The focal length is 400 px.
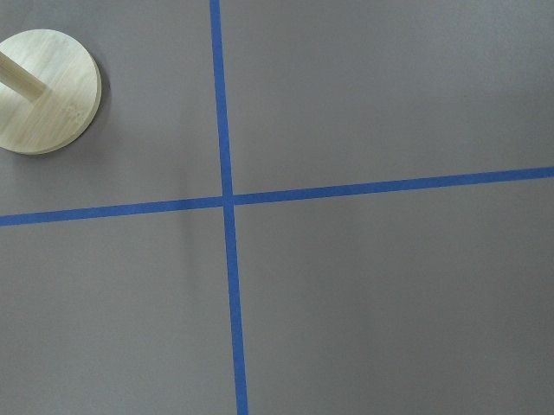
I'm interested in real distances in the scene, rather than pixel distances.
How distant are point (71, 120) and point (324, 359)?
326 millimetres

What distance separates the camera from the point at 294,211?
38.1 cm

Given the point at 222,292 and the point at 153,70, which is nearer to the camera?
the point at 222,292

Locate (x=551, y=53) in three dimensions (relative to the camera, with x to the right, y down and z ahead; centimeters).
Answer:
(27.0, -15.5, 39.3)

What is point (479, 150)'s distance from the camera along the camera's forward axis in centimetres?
38.3

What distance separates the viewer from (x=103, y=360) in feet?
1.206

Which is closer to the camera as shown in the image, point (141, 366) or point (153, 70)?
point (141, 366)

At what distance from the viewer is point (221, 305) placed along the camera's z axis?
0.371m

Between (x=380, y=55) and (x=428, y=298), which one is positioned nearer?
(x=428, y=298)

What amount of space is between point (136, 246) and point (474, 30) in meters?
0.392

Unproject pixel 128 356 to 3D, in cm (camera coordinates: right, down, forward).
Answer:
(-13.6, 13.4, 36.7)

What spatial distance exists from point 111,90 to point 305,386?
339 millimetres

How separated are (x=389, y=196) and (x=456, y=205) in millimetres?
63

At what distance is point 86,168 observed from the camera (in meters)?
0.391

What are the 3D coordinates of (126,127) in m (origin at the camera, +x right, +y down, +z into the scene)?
(-0.148, -0.081, 0.395)

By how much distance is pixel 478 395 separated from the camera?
0.356 meters

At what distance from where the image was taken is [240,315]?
14.57 inches

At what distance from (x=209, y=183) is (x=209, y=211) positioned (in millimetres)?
27

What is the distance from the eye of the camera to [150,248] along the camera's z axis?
1.246 feet

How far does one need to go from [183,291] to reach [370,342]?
6.94 inches

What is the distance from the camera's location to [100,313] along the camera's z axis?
0.373 metres
